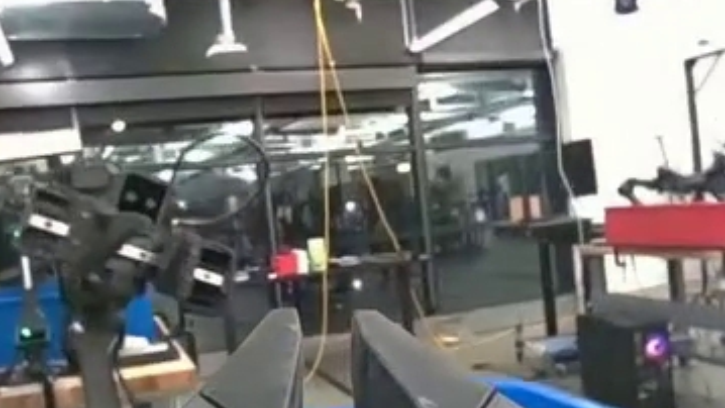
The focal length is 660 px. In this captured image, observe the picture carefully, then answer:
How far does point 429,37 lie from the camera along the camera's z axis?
219.93 inches

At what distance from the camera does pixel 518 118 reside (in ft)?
19.068

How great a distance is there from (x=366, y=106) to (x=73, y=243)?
495.4cm

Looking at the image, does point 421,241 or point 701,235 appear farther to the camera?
point 421,241

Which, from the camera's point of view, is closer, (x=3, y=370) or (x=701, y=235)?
(x=3, y=370)

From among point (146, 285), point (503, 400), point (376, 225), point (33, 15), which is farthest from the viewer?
point (376, 225)

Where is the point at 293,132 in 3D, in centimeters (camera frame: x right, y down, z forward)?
(-56.2, -57.0, 526.8)

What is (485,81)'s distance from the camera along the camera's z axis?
5761 mm

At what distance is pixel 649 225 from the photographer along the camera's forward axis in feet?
11.641

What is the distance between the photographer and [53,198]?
1.941 feet

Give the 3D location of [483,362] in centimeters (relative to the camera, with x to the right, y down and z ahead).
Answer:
(77.6, 103.9, 440.8)

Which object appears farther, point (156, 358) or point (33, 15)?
point (33, 15)

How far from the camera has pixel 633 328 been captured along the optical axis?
3.430m

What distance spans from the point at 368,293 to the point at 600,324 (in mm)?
1971

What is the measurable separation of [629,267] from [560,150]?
2.853 ft

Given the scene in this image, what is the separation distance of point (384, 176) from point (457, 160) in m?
0.648

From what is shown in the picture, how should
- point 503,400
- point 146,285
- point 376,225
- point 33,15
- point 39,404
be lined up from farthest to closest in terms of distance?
point 376,225 > point 33,15 > point 39,404 > point 146,285 > point 503,400

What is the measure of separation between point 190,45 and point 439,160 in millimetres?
2214

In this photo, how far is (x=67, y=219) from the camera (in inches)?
23.10

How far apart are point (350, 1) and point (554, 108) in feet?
6.495

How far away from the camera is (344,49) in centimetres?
543.7

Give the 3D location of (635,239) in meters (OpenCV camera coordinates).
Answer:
(1.395, 0.187, 3.606)

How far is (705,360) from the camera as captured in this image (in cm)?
347.9
